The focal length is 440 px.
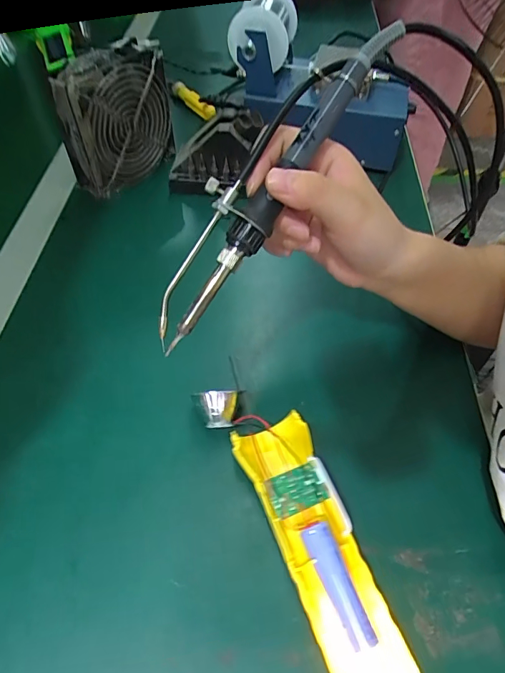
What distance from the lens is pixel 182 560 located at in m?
0.282

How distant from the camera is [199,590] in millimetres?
271

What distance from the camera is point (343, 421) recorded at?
0.343 metres

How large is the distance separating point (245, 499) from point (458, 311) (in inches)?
8.18

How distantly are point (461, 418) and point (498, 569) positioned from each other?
10.1 centimetres

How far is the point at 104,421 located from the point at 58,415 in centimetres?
3.6

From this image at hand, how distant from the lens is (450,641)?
256 millimetres

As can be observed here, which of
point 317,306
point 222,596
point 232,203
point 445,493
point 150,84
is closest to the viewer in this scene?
point 232,203

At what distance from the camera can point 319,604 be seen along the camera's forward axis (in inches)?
10.05

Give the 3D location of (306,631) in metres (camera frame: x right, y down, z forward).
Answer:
(0.031, 0.171, 0.256)

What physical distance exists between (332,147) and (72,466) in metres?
0.272

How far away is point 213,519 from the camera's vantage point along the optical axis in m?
0.298

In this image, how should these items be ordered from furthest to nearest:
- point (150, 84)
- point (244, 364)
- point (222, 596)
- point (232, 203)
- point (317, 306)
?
point (150, 84) > point (317, 306) > point (244, 364) > point (222, 596) > point (232, 203)

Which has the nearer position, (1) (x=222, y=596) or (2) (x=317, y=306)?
(1) (x=222, y=596)

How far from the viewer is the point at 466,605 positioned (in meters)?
0.266

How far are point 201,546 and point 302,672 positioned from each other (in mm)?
90

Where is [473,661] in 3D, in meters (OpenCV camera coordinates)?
(0.126, 0.184, 0.251)

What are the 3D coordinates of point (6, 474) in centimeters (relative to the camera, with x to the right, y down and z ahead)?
(-17.4, 9.8, 31.3)

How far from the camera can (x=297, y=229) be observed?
0.251 m

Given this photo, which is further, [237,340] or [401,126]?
[401,126]

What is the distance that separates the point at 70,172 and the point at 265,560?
1.463 ft

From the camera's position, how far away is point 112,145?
47.3cm

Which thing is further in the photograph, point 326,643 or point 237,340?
point 237,340
